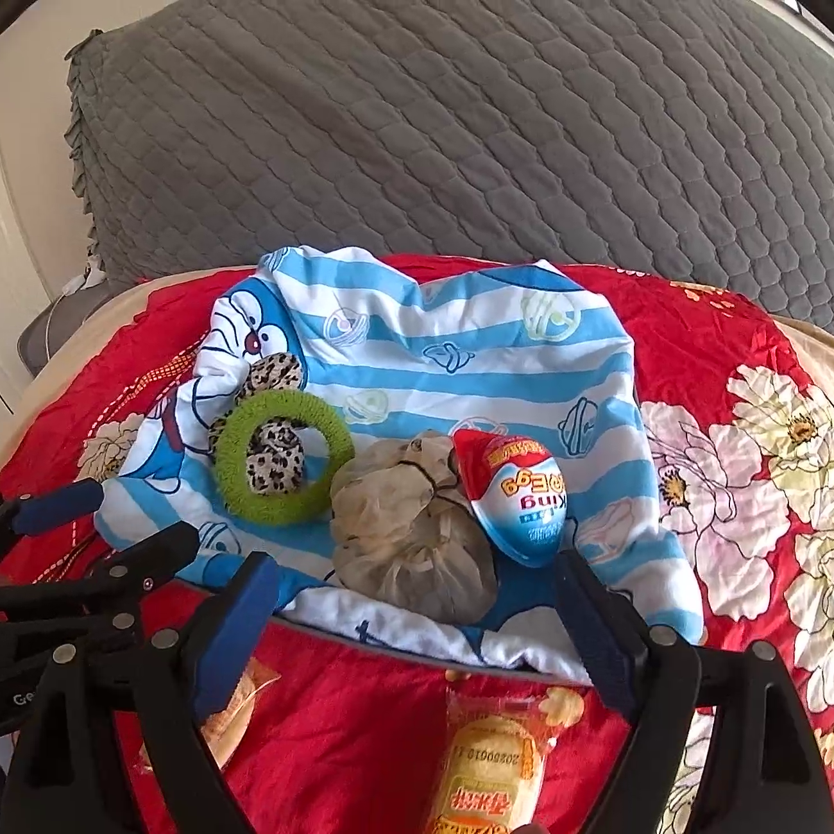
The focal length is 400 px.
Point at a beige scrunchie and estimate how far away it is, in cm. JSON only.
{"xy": [408, 539], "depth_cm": 17.5}
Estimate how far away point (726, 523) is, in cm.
18.0
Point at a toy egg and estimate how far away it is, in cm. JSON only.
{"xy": [517, 494], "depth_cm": 16.9}
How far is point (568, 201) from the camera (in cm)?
39.6
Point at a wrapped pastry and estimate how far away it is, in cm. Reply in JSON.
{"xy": [491, 764], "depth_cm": 11.4}
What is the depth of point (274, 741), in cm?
14.3
